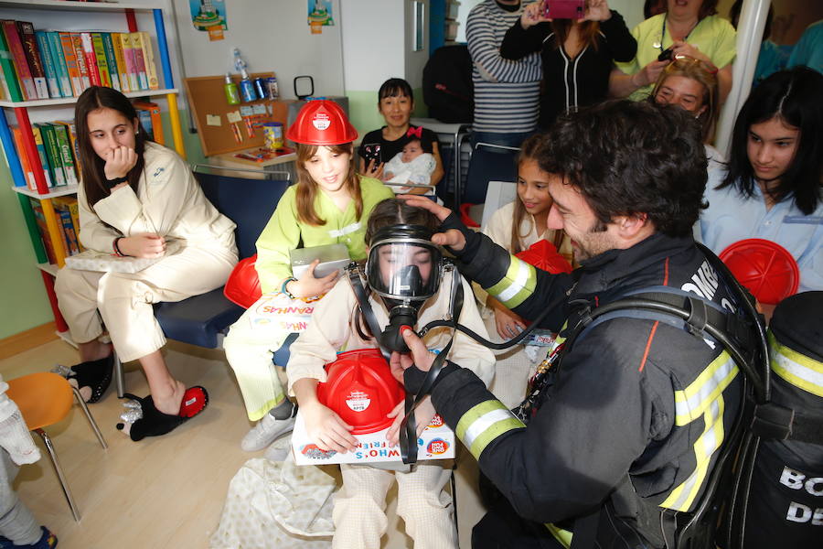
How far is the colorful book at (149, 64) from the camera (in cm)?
318.0
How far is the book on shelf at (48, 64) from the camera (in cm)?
276.8
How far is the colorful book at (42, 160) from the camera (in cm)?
281.2
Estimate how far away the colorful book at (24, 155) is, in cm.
280.9
